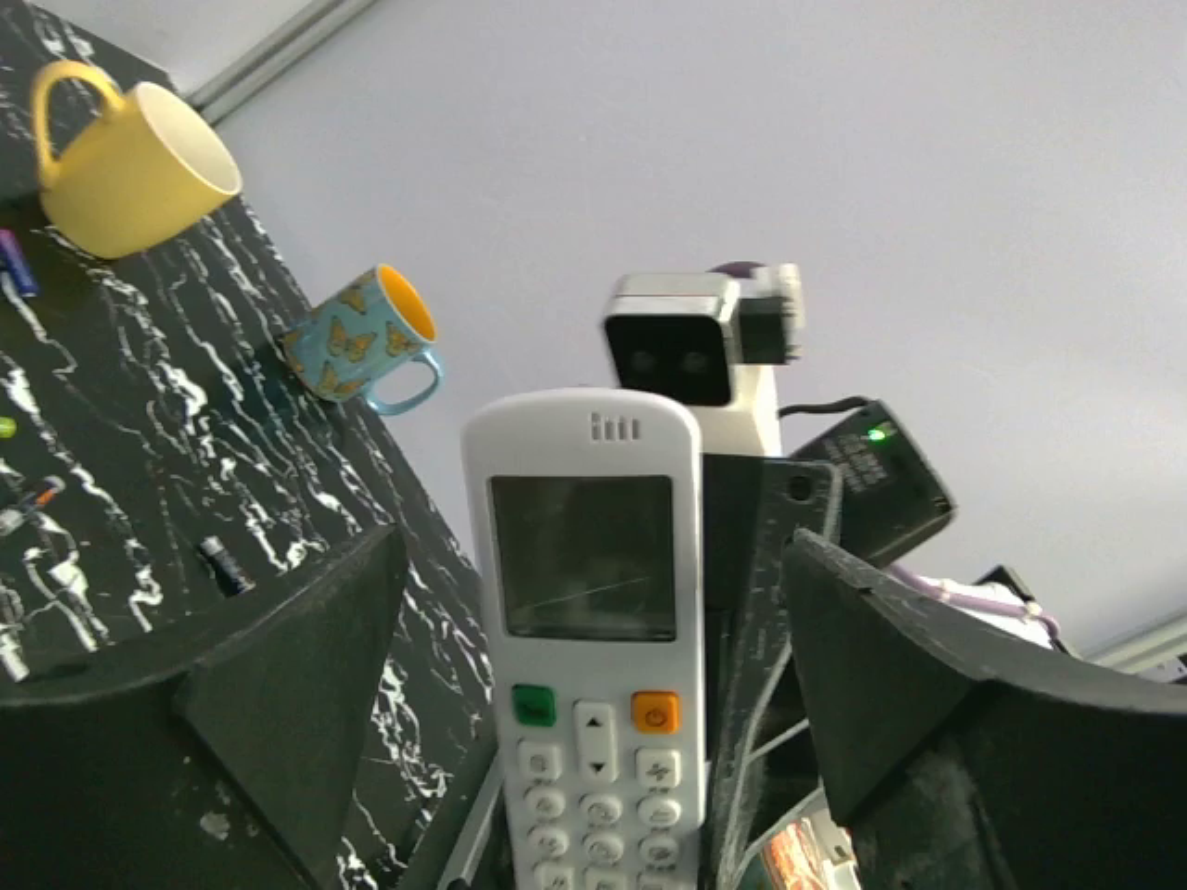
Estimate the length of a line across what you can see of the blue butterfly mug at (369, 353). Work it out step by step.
Physical span ≈ 13.2 cm
Opposite edges: (316, 392), (429, 311)
Span in pixels = √((429 − 316)² + (392 − 311)²) = 139 px
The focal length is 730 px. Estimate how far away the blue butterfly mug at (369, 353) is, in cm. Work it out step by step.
Depth = focal length × physical span ÷ span in pixels = 730 × 13.2 ÷ 139 = 69.3 cm
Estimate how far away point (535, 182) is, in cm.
78.0
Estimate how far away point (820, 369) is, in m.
0.777
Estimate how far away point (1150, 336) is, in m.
0.734
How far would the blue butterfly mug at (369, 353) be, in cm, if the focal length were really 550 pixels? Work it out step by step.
Depth = focal length × physical span ÷ span in pixels = 550 × 13.2 ÷ 139 = 52.2 cm
